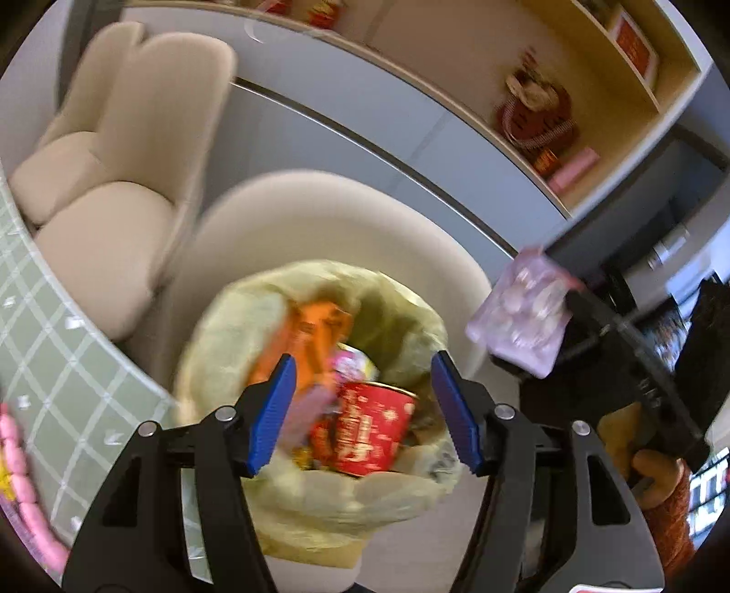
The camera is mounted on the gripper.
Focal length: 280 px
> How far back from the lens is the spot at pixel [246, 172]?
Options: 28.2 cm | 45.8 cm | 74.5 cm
74.5 cm
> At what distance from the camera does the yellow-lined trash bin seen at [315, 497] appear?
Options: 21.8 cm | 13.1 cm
13.1 cm
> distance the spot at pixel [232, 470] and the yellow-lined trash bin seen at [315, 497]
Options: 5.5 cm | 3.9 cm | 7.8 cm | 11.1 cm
11.1 cm
